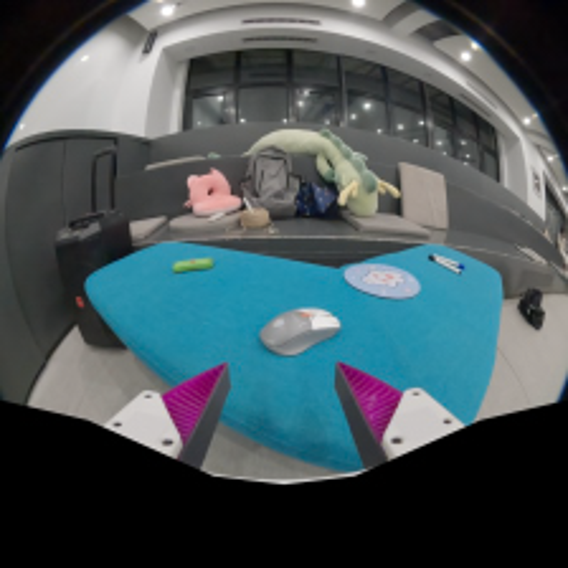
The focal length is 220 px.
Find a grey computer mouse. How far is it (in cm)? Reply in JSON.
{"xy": [295, 333], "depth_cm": 30.4}
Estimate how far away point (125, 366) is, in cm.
71.5
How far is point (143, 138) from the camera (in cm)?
133.6
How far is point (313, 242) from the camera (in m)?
0.907
